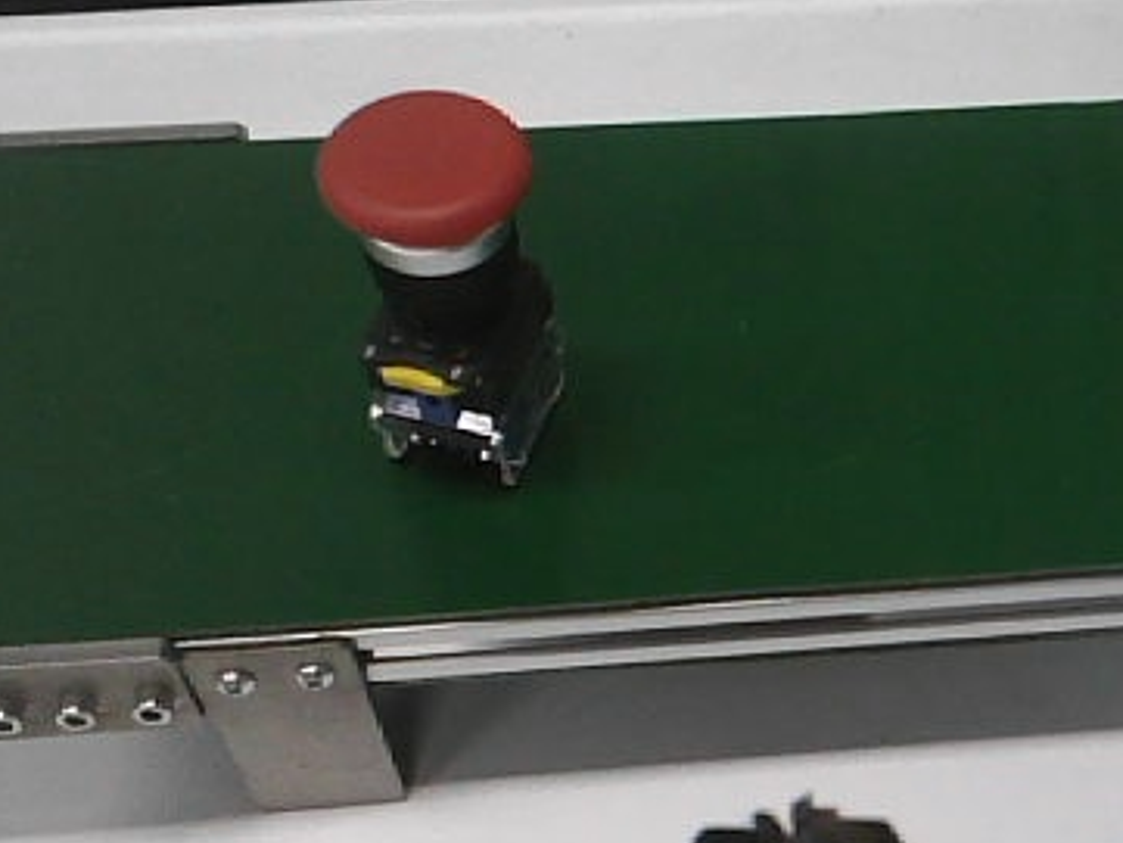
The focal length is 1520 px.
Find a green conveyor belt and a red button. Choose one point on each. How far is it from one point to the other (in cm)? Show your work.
Green conveyor belt: pixel (956, 346), depth ≈ 35.5 cm
Red button: pixel (424, 169), depth ≈ 27.1 cm
Offset across the image ≈ 10.6 cm
Depth offset = 35.5 - 27.1 = 8.4 cm
Straight-line distance = √(offset across the image² + depth offset²) = √(10.6² + 8.4²) = 13.5 cm
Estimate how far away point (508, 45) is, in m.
0.52
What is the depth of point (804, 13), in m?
0.54
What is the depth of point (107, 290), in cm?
36.0
